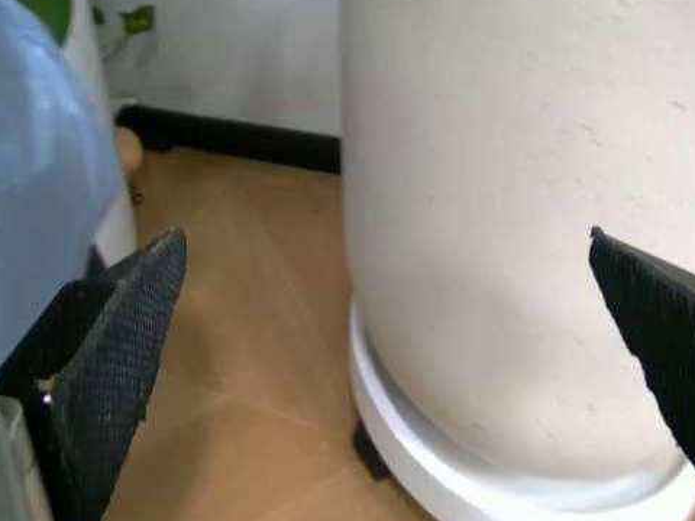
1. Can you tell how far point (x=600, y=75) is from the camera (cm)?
22.7 cm
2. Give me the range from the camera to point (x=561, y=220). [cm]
26.8 cm
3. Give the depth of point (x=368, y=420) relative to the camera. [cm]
50.3 cm
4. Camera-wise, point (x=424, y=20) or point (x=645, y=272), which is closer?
Point (x=645, y=272)
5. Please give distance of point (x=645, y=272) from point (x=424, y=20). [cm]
20.1 cm
